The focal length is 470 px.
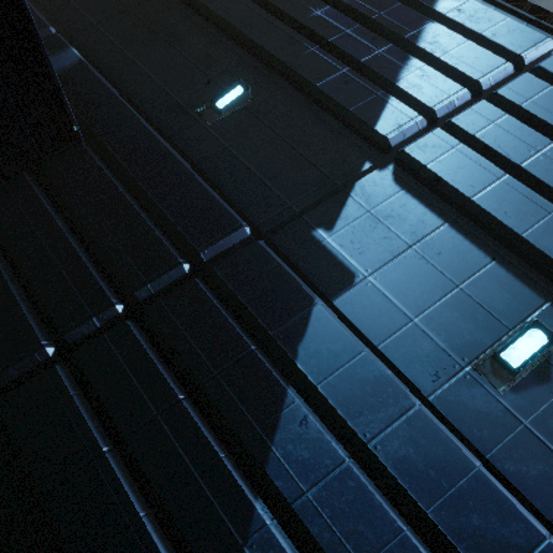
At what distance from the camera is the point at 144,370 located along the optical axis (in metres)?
4.91

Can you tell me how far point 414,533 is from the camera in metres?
4.19

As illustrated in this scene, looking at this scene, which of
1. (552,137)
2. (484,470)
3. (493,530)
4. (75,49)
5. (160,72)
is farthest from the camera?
(75,49)

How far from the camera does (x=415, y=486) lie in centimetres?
435

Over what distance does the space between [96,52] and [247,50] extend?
273 cm

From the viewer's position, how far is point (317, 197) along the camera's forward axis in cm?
664

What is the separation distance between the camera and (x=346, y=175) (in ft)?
22.6

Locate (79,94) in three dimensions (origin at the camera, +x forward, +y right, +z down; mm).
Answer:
(7533, -3193, -2888)

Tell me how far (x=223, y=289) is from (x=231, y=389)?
1288mm

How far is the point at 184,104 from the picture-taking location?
7728mm

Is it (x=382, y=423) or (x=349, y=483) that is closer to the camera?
(x=349, y=483)

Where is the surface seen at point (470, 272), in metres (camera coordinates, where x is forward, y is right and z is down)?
(5.99, 2.29, -0.02)

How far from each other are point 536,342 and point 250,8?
288 inches

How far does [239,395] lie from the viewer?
479cm

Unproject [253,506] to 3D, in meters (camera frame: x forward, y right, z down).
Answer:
(4.18, -0.23, 2.15)

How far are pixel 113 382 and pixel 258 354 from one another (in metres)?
1.60

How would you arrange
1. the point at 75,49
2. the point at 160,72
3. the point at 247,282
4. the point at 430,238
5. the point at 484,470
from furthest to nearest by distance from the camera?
1. the point at 75,49
2. the point at 160,72
3. the point at 430,238
4. the point at 247,282
5. the point at 484,470

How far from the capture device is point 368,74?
25.9 ft

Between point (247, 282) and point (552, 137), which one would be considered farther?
point (552, 137)

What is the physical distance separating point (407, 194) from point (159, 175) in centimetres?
339

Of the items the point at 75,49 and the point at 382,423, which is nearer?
the point at 382,423

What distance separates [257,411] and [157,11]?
8138 mm

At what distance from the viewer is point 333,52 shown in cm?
824
